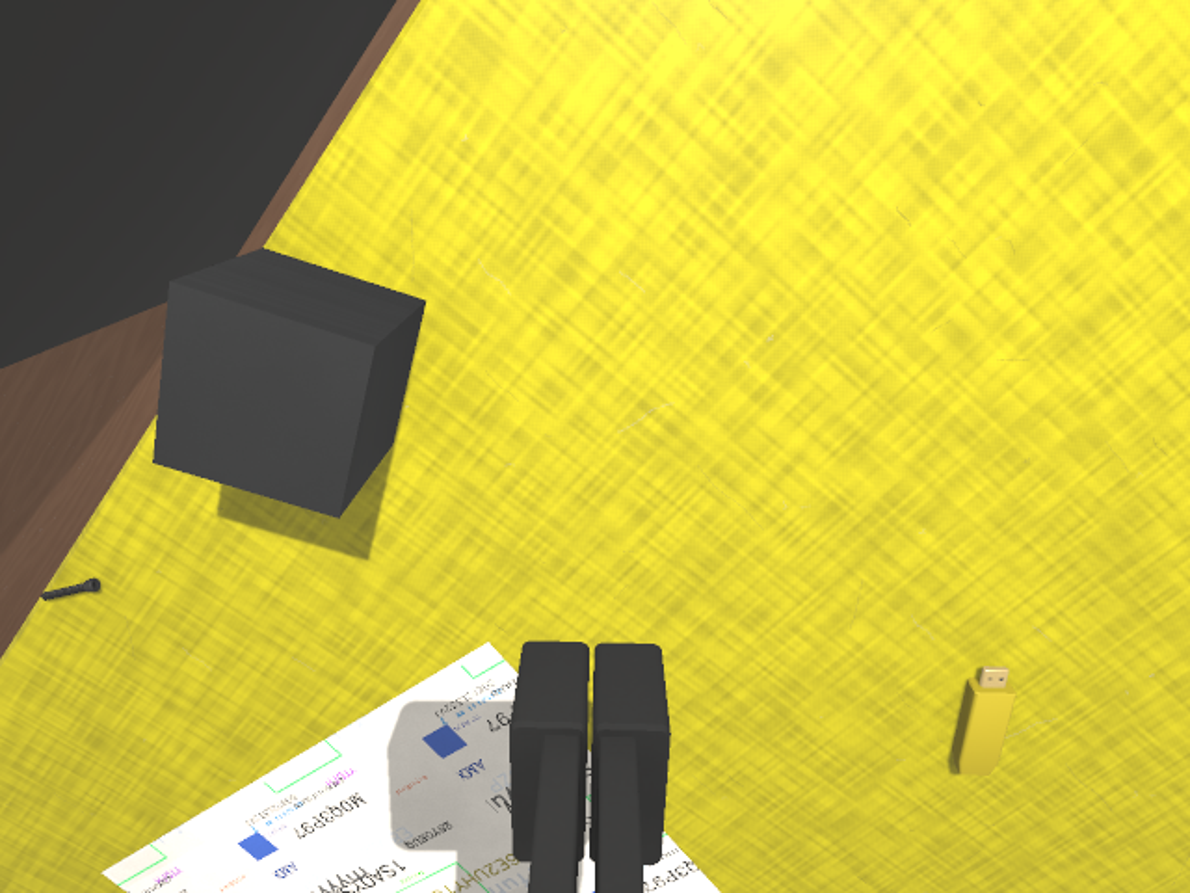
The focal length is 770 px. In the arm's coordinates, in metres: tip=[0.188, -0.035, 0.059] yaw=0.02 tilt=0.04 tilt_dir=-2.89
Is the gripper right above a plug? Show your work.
Plug: pixel (982, 722)
Spot straight below the gripper: (614, 395)
Gap right in the picture ~ 0.127 m
Gap up in the picture ~ -0.109 m
Picture right, in the arm's axes = (cos(yaw), sin(yaw)) = (cos(0.02), sin(0.02)) = (1.000, 0.020)
Picture up, in the arm's axes = (-sin(yaw), cos(yaw)) = (-0.020, 1.000)
Move = gap right * picture right + gap up * picture up = 0.127 * (1.000, 0.020) + (-0.109) * (-0.020, 1.000) = (0.129, -0.106) m
Goal = tip + move = (0.188, -0.035) + (0.129, -0.106) = (0.317, -0.141) m
Length of the move = sqrt(0.129**2 + (-0.106)**2) = 0.167 m
Lined up (within 0.02 m)? 0.167 >= 0.02, so no
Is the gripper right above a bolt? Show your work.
Bolt: pixel (71, 590)
Spot straight below the gripper: (614, 395)
Gap right in the picture ~ -0.182 m
Gap up in the picture ~ -0.075 m
Picture right, in the arm's axes = (cos(yaw), sin(yaw)) = (cos(0.02), sin(0.02)) = (1.000, 0.020)
Picture up, in the arm's axes = (-sin(yaw), cos(yaw)) = (-0.020, 1.000)
Move = gap right * picture right + gap up * picture up = -0.182 * (1.000, 0.020) + (-0.075) * (-0.020, 1.000) = (-0.180, -0.079) m
Goal = tip + move = (0.188, -0.035) + (-0.180, -0.079) = (0.008, -0.114) m
Length of the move = sqrt((-0.180)**2 + (-0.079)**2) = 0.197 m
Lined up (within 0.02 m)? 0.197 >= 0.02, so no
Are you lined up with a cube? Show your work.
Cube: pixel (283, 378)
Spot straight below the gripper: (614, 395)
Gap right in the picture ~ -0.077 m
Gap up in the picture ~ 0.019 m
Picture right, in the arm's axes = (cos(yaw), sin(yaw)) = (cos(0.02), sin(0.02)) = (1.000, 0.020)
Picture up, in the arm's axes = (-sin(yaw), cos(yaw)) = (-0.020, 1.000)
Move = gap right * picture right + gap up * picture up = -0.077 * (1.000, 0.020) + 0.019 * (-0.020, 1.000) = (-0.077, 0.017) m
Goal = tip + move = (0.188, -0.035) + (-0.077, 0.017) = (0.111, -0.018) m
Length of the move = sqrt((-0.077)**2 + 0.017**2) = 0.079 m
Lined up (within 0.02 m)? 0.079 >= 0.02, so no
